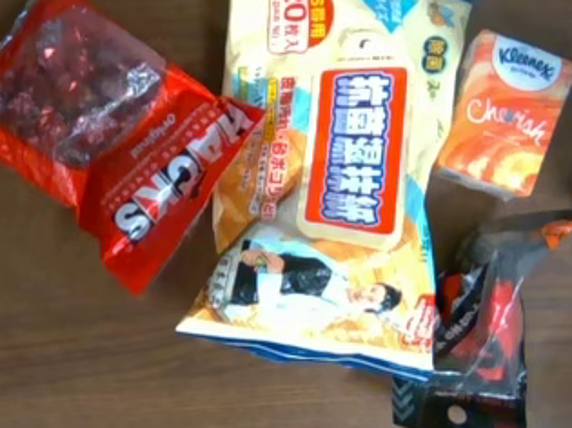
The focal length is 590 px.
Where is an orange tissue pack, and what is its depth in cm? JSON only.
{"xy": [520, 78], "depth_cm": 30.0}
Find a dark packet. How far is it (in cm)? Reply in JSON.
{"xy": [467, 405], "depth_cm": 31.9}
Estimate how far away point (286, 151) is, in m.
0.299
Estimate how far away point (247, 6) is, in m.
0.310
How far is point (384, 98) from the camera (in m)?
0.291
